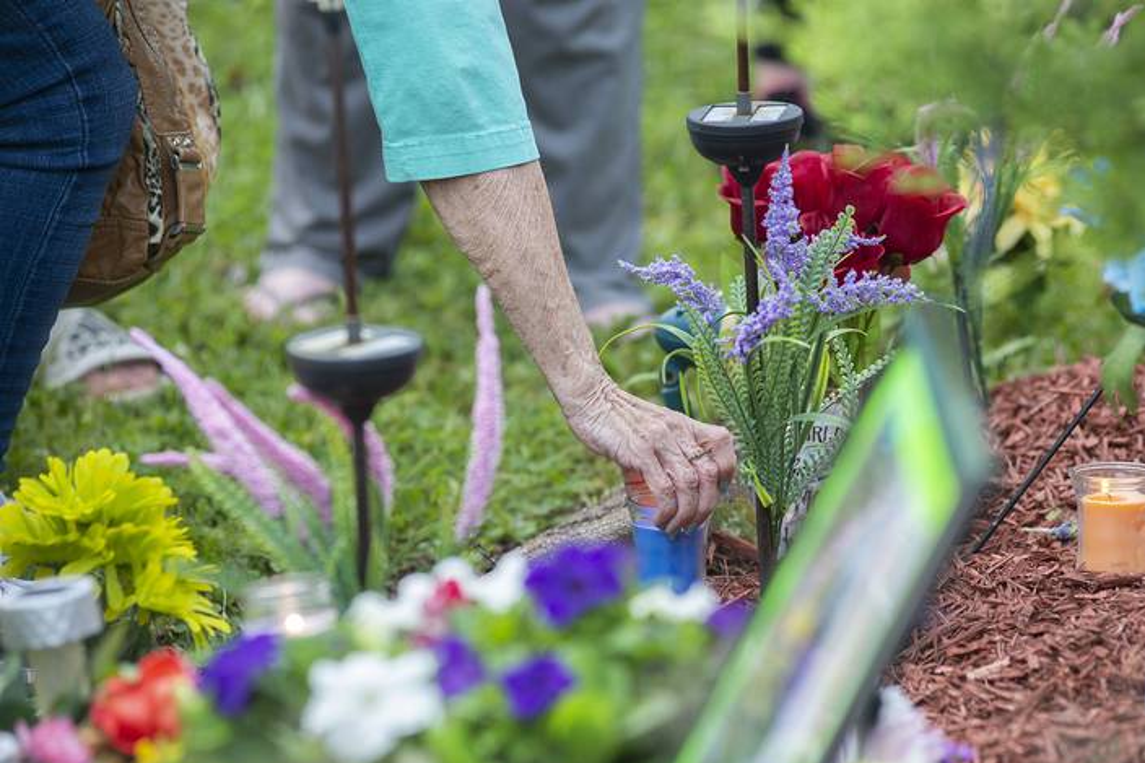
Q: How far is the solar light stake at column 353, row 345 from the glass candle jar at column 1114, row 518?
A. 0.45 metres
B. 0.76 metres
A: B
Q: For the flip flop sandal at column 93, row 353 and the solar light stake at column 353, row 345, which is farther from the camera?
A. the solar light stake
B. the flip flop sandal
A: B
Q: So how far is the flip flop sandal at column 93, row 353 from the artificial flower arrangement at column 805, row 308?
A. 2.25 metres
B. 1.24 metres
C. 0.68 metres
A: B
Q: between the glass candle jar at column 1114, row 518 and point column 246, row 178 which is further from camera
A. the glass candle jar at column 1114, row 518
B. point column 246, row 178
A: B
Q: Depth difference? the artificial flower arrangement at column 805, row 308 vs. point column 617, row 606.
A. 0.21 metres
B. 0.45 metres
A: B
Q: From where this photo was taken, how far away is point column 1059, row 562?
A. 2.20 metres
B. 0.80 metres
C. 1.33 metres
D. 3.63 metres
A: A
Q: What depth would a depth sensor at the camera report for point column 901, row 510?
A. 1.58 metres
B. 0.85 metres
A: A
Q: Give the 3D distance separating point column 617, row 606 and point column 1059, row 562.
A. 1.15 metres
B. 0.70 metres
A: B
